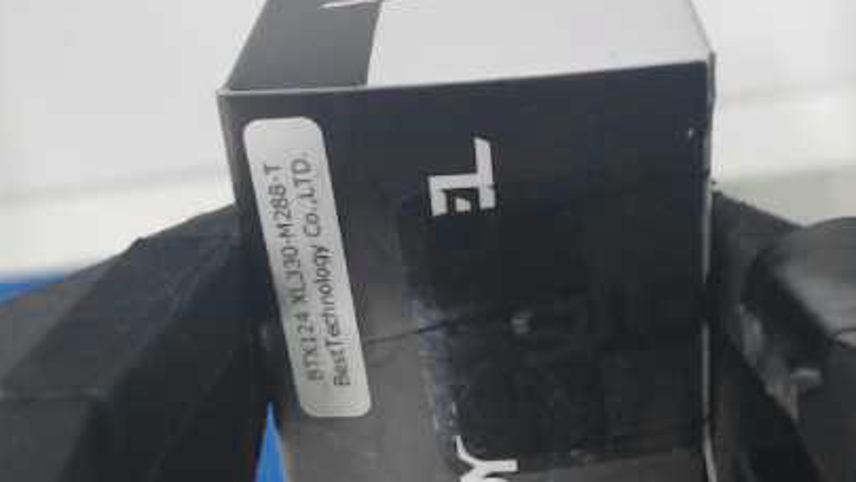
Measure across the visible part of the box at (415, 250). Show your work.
Physical size ≈ 4.5 cm
Edges: (250, 262), (705, 231)
Size in pixels = √((705 - 250)² + (262 - 231)²) = 456 px
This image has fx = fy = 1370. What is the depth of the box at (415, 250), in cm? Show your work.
Distance from the camera = focal length · physical size / size in pixels = 1370 · 4.5 / 456 = 13.5 cm
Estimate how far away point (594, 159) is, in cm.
13.1
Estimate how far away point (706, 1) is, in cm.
24.8
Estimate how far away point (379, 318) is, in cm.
14.1
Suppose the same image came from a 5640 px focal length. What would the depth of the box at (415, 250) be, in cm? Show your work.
Distance from the camera = focal length · physical size / size in pixels = 5640 · 4.5 / 456 = 55.7 cm
